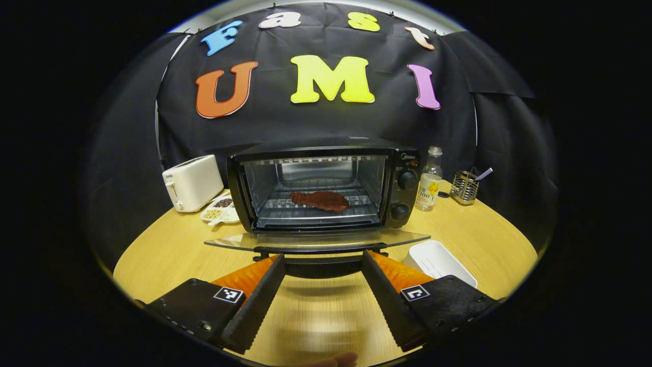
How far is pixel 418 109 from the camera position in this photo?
1.826 ft

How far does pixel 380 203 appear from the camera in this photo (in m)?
0.281

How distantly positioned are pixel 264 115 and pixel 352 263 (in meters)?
0.603

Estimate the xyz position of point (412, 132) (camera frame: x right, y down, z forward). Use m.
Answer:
(0.379, -0.259, 0.593)

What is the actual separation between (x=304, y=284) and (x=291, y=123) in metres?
0.561

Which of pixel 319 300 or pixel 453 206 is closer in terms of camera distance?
pixel 319 300

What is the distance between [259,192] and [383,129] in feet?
1.746

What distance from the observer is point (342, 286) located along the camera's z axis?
0.198 m

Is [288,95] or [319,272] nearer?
[319,272]

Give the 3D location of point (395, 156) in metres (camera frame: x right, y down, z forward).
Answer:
(0.111, -0.052, 0.234)

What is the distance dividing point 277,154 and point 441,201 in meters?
0.474

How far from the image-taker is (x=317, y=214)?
0.320 metres

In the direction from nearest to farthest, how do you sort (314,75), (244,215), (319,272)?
(319,272) → (244,215) → (314,75)

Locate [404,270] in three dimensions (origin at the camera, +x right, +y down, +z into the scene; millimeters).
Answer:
(60, 73, 96)

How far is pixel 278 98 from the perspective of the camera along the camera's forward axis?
1.696 ft

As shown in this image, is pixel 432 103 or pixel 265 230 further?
pixel 432 103

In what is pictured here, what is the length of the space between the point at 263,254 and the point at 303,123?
0.534m

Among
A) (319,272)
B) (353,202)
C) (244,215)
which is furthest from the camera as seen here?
(353,202)

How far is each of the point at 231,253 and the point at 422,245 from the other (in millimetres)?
344

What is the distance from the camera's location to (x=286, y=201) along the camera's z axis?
1.211ft

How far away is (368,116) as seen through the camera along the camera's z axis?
0.565 metres

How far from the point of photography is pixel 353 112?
558mm

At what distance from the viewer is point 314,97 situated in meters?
0.530
